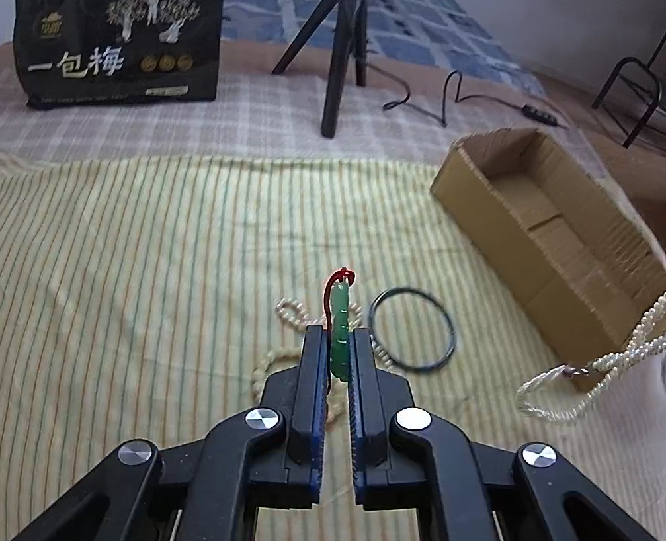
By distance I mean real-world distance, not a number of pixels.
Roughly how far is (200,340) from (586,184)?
0.424 m

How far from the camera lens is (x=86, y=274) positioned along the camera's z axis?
259 millimetres

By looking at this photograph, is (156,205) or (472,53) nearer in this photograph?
(156,205)

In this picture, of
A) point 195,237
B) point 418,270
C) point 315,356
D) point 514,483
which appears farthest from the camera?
point 418,270

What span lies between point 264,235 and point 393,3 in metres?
0.841

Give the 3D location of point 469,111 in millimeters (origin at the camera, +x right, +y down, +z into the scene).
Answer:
(198, -226, 531)

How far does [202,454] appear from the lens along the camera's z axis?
70 mm

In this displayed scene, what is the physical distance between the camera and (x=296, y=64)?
0.497 metres

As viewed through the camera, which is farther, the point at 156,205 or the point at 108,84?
the point at 108,84

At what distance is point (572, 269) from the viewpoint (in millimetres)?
378

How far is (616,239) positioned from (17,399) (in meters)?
0.562

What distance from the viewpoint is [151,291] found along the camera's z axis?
26.7 cm

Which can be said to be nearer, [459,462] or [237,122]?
[459,462]

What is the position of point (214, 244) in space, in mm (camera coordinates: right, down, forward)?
(-91, -19, 303)

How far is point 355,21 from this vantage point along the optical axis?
37.4cm

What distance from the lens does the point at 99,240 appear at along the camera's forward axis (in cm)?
27.7

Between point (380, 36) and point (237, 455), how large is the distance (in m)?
0.777

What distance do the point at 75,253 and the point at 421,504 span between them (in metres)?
0.294

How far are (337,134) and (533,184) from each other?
243mm

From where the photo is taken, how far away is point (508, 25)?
1.521 metres

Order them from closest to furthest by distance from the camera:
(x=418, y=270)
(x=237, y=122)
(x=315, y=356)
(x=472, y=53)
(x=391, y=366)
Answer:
(x=315, y=356) < (x=391, y=366) < (x=418, y=270) < (x=237, y=122) < (x=472, y=53)

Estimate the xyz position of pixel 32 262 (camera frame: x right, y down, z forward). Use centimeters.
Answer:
(-22.6, 0.0, 24.7)

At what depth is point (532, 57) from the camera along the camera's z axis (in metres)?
1.674
